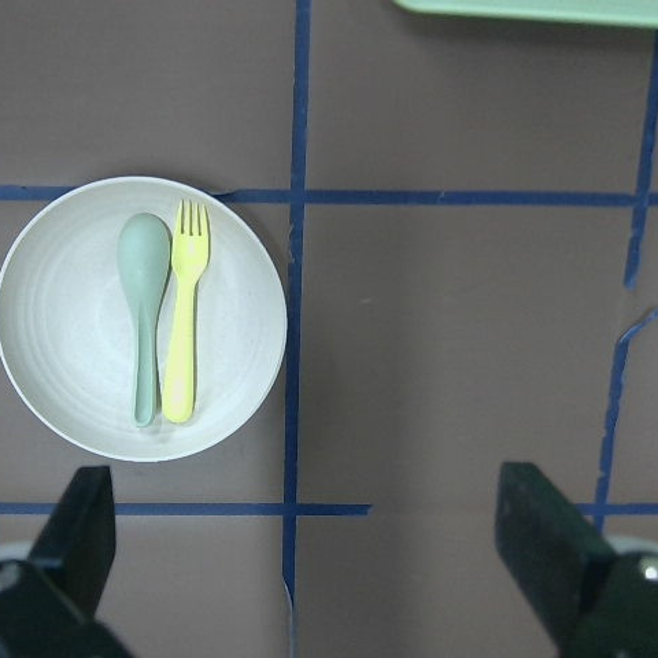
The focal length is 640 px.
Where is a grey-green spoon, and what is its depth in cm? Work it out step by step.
Position in the image: (144, 239)
Edges: (143, 213), (143, 425)
Size in pixels = 425 - 213 = 212 px
True size ≈ 15.1 cm
Depth = focal length * true size / size in pixels = 640 * 15.1 / 212 = 45.6 cm
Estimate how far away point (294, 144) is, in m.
0.43
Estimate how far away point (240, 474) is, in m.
0.49
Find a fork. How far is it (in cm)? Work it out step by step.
Position in the image: (189, 252)
Edges: (179, 421), (193, 203)
Size in pixels = sqrt((193 - 179)^2 + (421 - 203)^2) = 218 px
True size ≈ 15.4 cm
Depth = focal length * true size / size in pixels = 640 * 15.4 / 218 = 45.2 cm
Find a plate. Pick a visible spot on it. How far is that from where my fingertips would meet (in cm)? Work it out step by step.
Where the fingertips would meet: at (304, 482), depth ≈ 15.9 cm
Plate: at (62, 318), depth ≈ 45.7 cm
Forward = object depth - fingertip depth = 45.7 - 15.9 = 29.8 cm
Right of the fingertips ≈ -15.1 cm
Down from the fingertips ≈ -4.4 cm
Total distance = sqrt(forward^2 + right^2 + down^2) = sqrt(29.8^2 + (-15.1)^2 + (-4.4)^2) = 33.7 cm
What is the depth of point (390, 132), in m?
0.43
